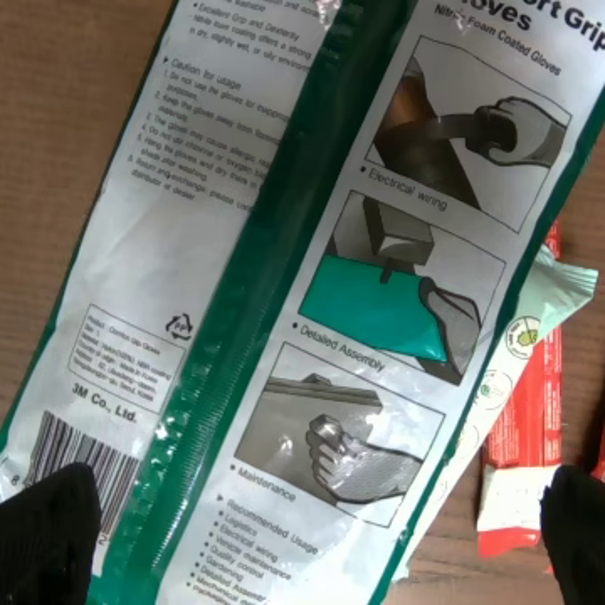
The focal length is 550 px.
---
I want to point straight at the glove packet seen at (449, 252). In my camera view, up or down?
up

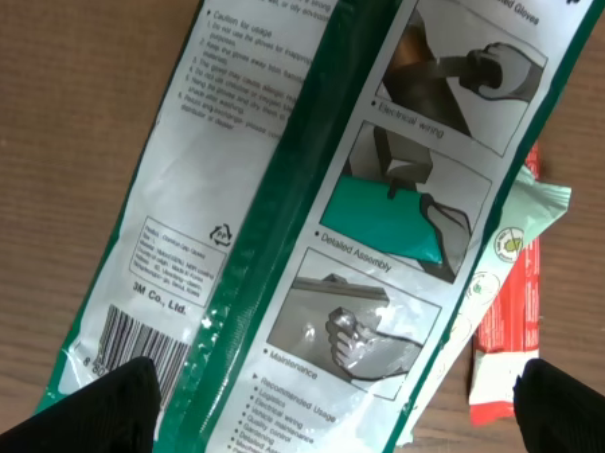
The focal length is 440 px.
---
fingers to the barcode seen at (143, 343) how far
10.0 centimeters

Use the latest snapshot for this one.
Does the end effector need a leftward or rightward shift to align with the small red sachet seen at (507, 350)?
right

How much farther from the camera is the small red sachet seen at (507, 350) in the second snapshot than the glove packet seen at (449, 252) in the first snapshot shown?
3.4 centimeters

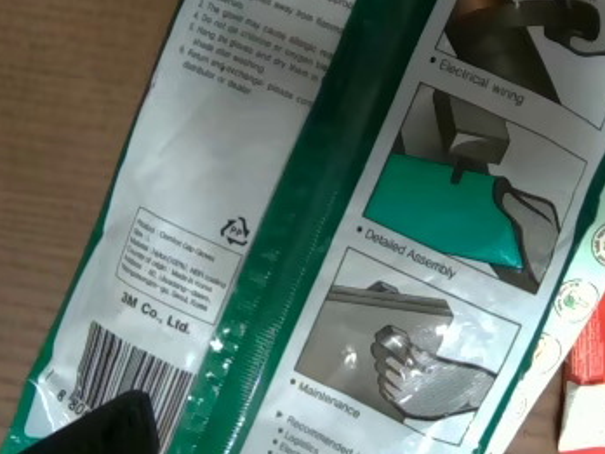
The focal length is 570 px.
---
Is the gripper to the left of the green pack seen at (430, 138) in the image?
yes

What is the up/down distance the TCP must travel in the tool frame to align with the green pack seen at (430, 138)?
up by 2.8 centimeters

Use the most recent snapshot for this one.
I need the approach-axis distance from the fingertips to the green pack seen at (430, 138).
7.1 centimeters

